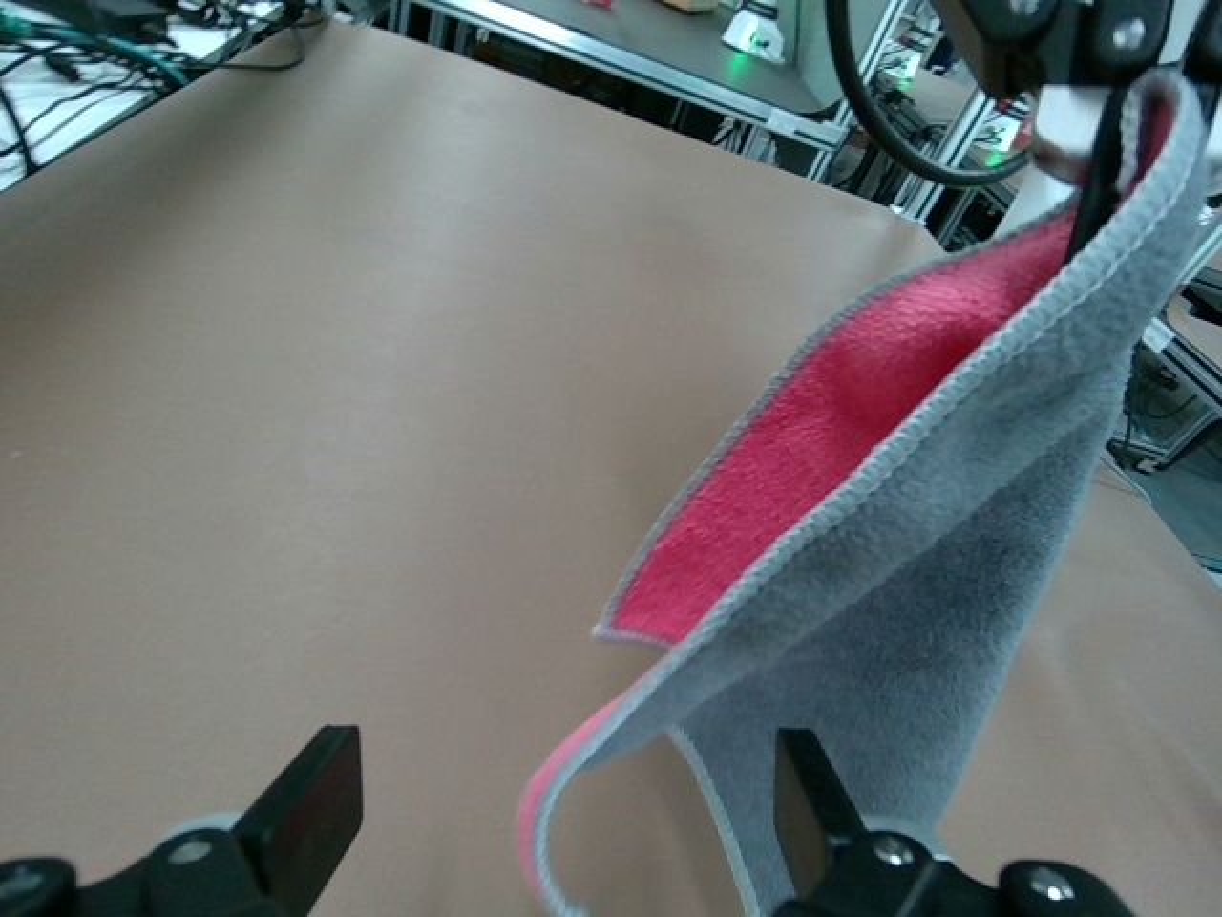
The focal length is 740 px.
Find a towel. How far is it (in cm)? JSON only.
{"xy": [842, 577], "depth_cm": 19.7}
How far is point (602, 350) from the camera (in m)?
0.735
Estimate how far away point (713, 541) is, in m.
0.287
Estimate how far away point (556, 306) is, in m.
0.774
